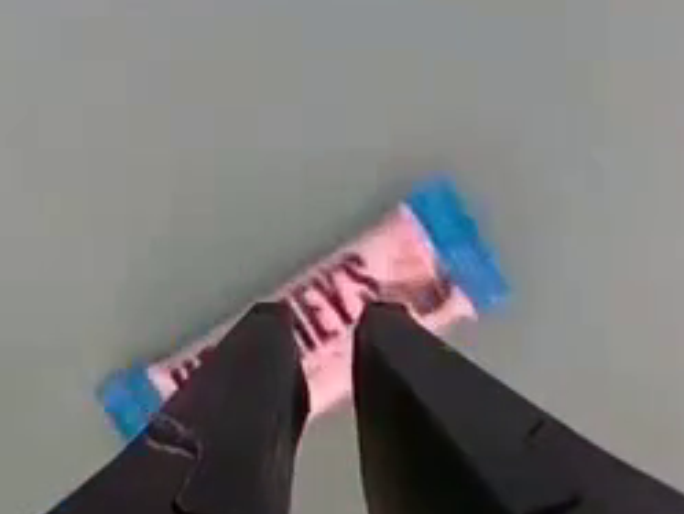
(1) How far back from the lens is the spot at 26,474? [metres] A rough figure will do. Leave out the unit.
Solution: 0.20
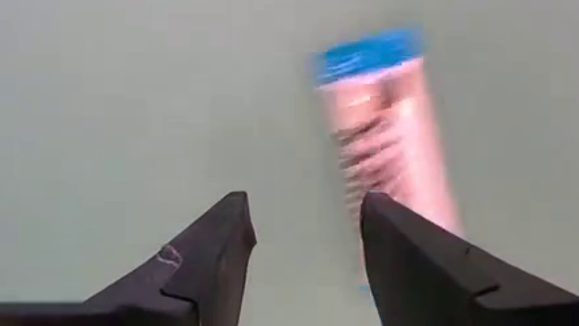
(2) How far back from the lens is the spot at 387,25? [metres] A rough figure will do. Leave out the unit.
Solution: 0.15
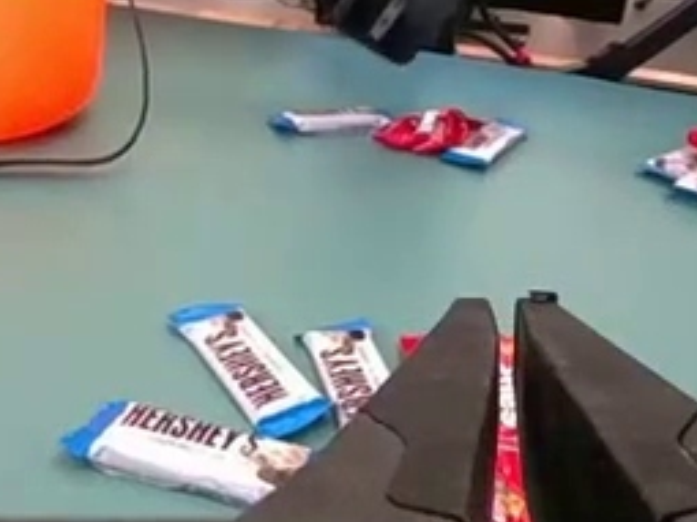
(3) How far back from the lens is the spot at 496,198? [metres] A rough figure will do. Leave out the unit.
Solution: 0.54
